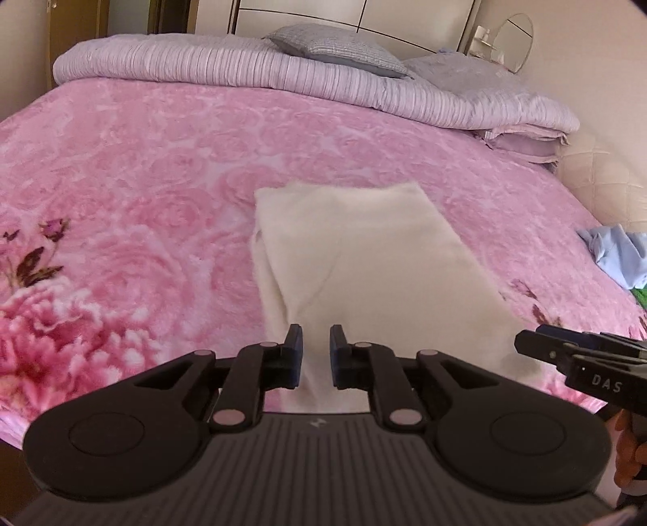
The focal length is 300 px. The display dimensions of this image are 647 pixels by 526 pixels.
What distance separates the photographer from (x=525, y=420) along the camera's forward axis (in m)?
0.049

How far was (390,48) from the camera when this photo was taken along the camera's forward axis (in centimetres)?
175.3

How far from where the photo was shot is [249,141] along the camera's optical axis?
509mm

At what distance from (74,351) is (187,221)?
0.623ft

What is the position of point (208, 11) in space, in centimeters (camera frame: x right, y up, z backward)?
(-69.4, 156.5, -133.5)

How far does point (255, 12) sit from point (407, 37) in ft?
3.565

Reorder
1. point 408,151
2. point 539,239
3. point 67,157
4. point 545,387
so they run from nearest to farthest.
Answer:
point 545,387 → point 67,157 → point 539,239 → point 408,151

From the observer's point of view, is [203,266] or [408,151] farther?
[408,151]

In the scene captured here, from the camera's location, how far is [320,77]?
72.9 centimetres

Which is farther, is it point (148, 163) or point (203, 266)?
point (148, 163)

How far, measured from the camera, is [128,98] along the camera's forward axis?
1.893ft

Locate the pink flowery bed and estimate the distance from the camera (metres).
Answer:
(142, 170), 0.374 metres

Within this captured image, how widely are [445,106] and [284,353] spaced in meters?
0.940

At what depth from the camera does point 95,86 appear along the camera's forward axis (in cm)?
59.9

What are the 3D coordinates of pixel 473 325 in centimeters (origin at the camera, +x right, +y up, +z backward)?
(12.6, -5.5, -21.6)

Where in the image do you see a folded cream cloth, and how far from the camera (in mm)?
(364, 259), 249 mm

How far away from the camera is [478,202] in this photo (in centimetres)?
54.4

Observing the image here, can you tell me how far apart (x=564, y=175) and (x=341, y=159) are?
1.037 metres

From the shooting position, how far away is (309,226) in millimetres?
276
